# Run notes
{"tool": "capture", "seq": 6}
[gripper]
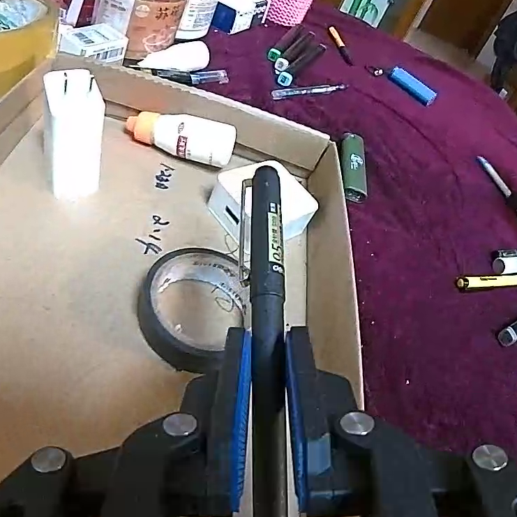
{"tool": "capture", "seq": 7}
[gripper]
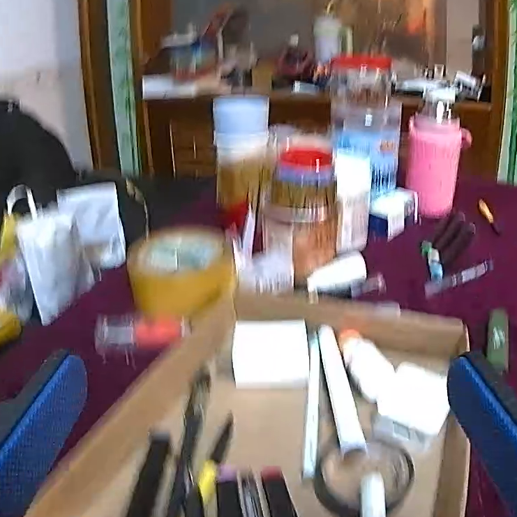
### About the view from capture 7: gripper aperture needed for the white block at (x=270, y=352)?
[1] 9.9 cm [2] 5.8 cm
2

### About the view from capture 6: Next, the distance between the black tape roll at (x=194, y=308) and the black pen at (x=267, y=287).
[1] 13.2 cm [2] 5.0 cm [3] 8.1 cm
3

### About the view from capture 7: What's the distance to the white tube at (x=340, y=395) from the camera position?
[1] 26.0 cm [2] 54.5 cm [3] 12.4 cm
1

